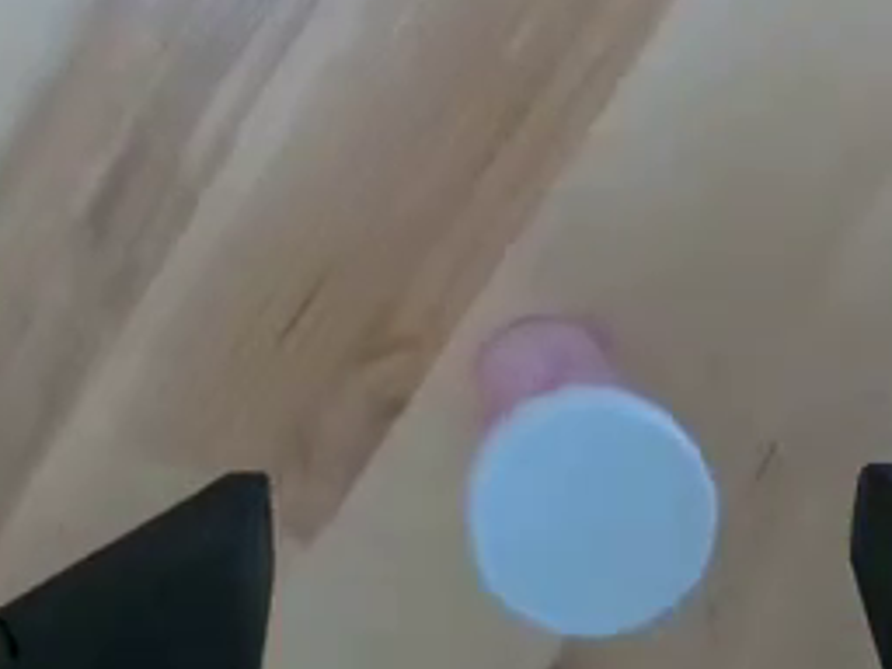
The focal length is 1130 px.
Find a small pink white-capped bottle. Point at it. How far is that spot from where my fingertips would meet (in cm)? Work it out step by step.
Where the fingertips would meet: pixel (565, 522), depth: about 11.0 cm
Small pink white-capped bottle: pixel (587, 500), depth: about 12.0 cm
Forward = object depth - fingertip depth = 12.0 - 11.0 = 1.0 cm
Right of the fingertips: about 0.3 cm
Down from the fingertips: about -0.1 cm
Distance = sqrt(forward^2 + right^2 + down^2) = sqrt(1.0^2 + 0.3^2 + (-0.1)^2) = 1.0 cm
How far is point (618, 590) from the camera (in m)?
0.120
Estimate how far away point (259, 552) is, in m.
0.098
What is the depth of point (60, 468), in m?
0.179
